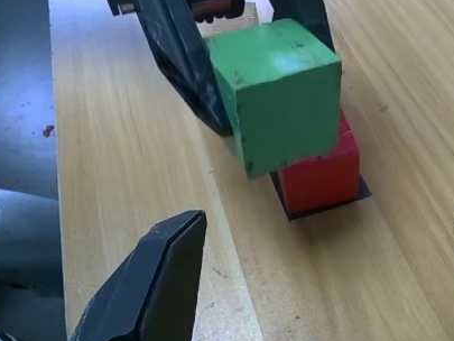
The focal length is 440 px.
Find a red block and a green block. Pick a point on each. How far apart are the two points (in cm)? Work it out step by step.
Red block: pixel (325, 181), depth ~ 22.8 cm
Green block: pixel (277, 74), depth ~ 15.0 cm
Difference in the image plane ~ 3.9 cm
Depth difference = 22.8 - 15.0 = 7.8 cm
Straight-line distance = sqrt(difference in the image plane**2 + depth difference**2) = sqrt(3.9**2 + 7.8**2) = 8.7 cm
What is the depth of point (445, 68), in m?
0.30
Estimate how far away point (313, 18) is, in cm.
17.6
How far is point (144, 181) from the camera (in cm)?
26.1
